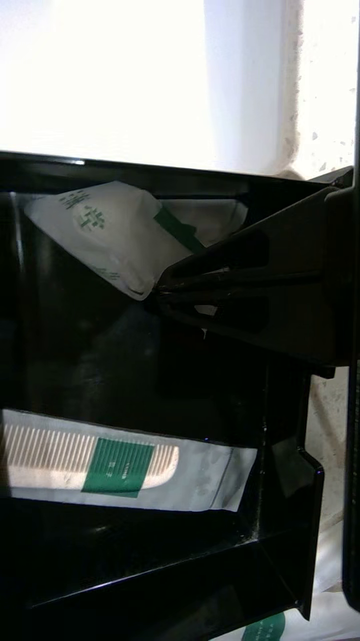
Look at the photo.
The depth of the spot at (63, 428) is 14.7 cm.
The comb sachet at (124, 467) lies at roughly 15.8 cm from the camera.
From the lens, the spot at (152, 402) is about 16.1 cm away.
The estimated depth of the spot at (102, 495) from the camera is 15.7 cm.
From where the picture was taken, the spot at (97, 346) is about 14.9 cm away.
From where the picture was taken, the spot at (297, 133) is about 16.9 cm away.
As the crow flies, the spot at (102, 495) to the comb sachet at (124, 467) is 1.7 cm.
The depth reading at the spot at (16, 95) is 13.5 cm.
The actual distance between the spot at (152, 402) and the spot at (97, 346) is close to 3.9 cm.
